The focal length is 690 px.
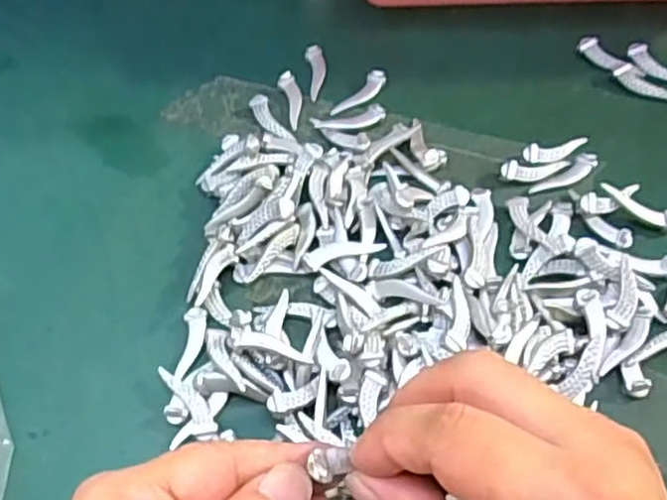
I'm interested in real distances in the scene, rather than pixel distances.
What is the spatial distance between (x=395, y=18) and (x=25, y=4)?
24.2 cm

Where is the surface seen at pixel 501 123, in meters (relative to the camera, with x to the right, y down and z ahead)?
(0.091, -0.069, 0.379)

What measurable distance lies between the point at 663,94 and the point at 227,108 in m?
0.240

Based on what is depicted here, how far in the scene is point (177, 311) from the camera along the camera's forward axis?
0.318 metres

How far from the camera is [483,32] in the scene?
1.373 feet

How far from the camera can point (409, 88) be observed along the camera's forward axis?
0.394 metres

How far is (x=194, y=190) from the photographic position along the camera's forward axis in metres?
0.356

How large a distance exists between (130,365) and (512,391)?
0.181 metres

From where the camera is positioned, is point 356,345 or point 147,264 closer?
point 356,345

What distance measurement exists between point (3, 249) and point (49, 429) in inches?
3.94

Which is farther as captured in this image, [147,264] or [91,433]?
[147,264]

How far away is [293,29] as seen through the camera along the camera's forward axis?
429 mm

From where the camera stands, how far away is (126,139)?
14.94 inches

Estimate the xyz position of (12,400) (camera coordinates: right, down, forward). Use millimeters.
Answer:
(-140, 66, 293)

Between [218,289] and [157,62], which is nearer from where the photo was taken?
[218,289]

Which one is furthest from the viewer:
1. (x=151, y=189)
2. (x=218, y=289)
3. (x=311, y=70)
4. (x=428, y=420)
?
(x=311, y=70)

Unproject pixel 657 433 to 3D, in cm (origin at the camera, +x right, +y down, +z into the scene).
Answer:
(13.3, 7.5, 28.9)

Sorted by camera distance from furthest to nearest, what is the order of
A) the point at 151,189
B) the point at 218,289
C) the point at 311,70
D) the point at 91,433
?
the point at 311,70 > the point at 151,189 > the point at 218,289 > the point at 91,433

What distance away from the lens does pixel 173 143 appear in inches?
14.81

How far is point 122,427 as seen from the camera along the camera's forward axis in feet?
0.953

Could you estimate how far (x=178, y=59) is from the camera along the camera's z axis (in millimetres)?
410

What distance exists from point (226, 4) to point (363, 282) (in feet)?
0.760
